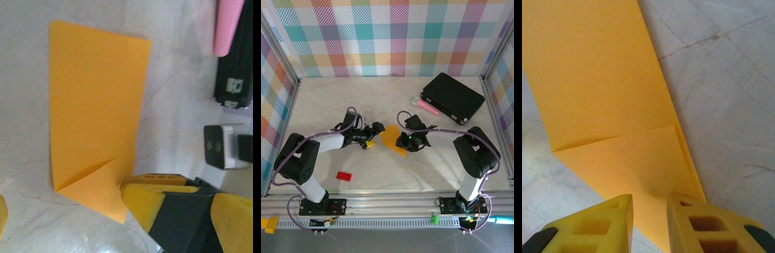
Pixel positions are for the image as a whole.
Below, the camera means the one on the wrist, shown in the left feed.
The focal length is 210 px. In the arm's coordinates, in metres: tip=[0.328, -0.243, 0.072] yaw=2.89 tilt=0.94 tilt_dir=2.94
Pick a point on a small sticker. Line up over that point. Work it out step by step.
Small sticker: pixel (233, 84)
Spot straight below the gripper: (37, 167)
Error right in the picture ≈ 0.405 m
Error up in the picture ≈ -0.016 m (measured in the arm's xy plane; from this camera angle, the point appears above the landing spot)
Picture right, in the arm's axes = (cos(yaw), sin(yaw)) = (cos(2.89), sin(2.89)) = (-0.969, 0.249)
Picture up, in the arm's axes = (-sin(yaw), cos(yaw)) = (-0.249, -0.969)
Move = error right × picture right + error up × picture up = 0.405 × (-0.969, 0.249) + (-0.016) × (-0.249, -0.969) = (-0.388, 0.116) m
New position = tip + move = (0.328, -0.243) + (-0.388, 0.116) = (-0.060, -0.127) m
Distance to move = √((-0.388)² + 0.116²) = 0.405 m
Lined up to begin with (within 0.02 m)? 0.405 ≥ 0.02, so no
